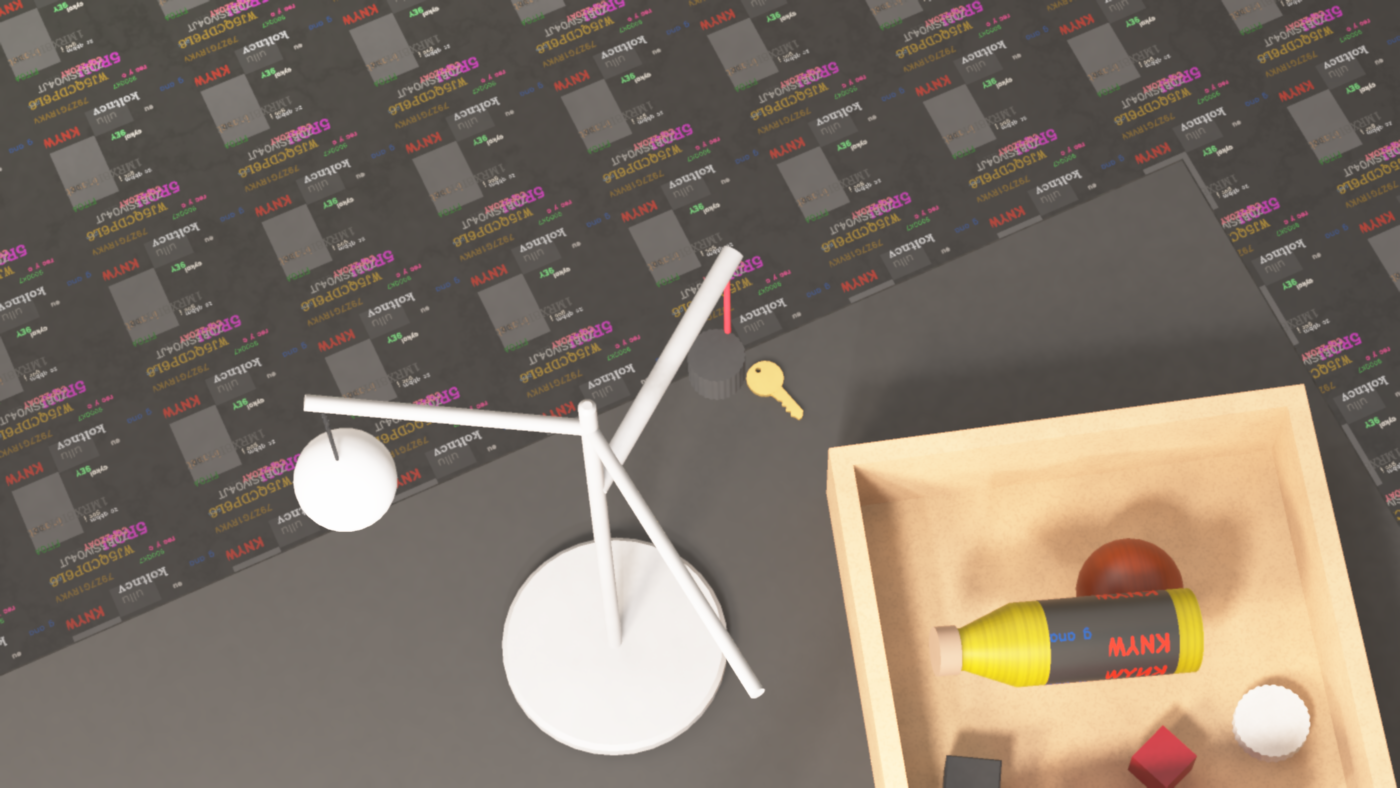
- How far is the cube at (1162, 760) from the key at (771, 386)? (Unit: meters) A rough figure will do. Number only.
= 0.4
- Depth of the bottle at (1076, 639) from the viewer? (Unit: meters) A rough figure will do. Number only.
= 2.0
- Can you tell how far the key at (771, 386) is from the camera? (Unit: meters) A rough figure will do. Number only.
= 2.2
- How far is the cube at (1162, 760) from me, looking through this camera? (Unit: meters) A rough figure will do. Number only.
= 2.1
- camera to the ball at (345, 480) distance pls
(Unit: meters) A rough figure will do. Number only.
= 1.8
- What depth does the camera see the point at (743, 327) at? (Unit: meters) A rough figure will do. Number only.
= 3.2
